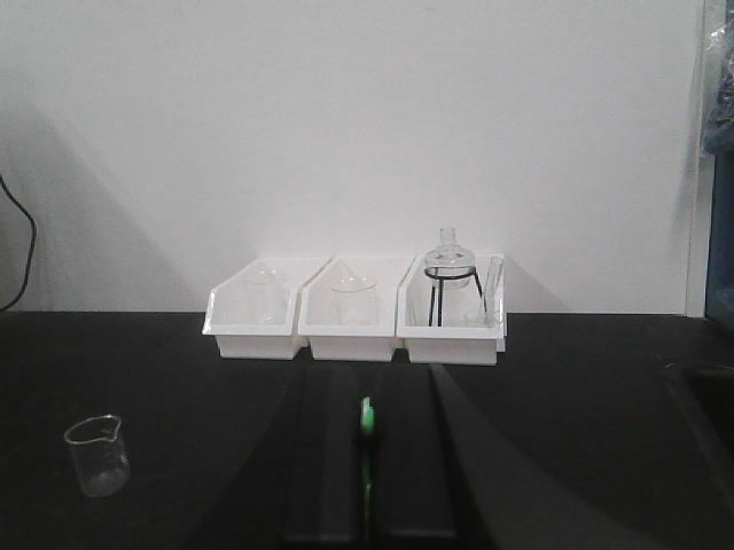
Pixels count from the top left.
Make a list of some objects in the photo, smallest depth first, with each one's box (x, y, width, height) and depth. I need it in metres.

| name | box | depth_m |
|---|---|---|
| clear glass beaker | [64, 415, 66, 82] | 0.608 |
| white plastic bin | [397, 254, 110, 110] | 0.823 |
| white plastic bin | [298, 257, 114, 105] | 0.893 |
| clear glass beaker | [331, 267, 47, 58] | 0.896 |
| white plastic bin | [203, 258, 125, 101] | 0.945 |
| clear glass beaker | [243, 268, 45, 56] | 1.043 |

